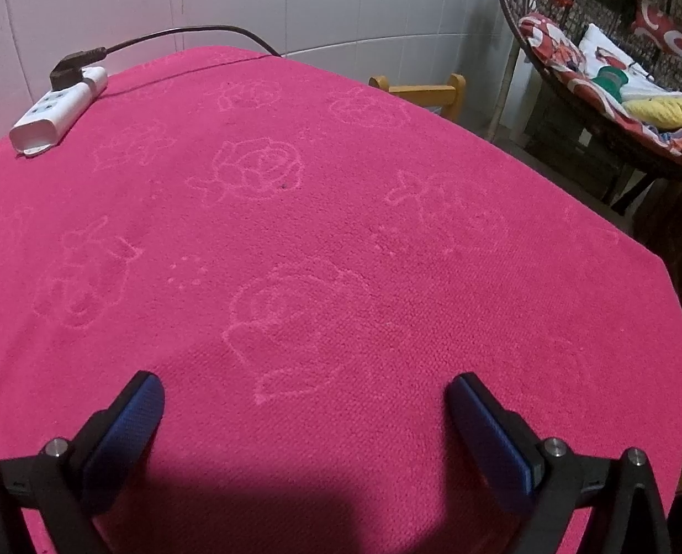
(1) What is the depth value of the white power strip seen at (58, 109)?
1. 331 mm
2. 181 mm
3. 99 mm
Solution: 2
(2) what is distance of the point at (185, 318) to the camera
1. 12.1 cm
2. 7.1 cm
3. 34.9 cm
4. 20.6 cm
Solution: 1
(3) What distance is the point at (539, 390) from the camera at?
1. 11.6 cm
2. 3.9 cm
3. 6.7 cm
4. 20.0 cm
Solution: 1
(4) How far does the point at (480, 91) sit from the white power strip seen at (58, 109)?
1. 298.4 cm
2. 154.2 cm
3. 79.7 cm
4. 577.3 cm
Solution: 2
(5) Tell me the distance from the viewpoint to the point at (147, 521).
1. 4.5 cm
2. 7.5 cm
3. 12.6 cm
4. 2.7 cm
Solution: 2
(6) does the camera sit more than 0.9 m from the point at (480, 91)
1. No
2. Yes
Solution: 2
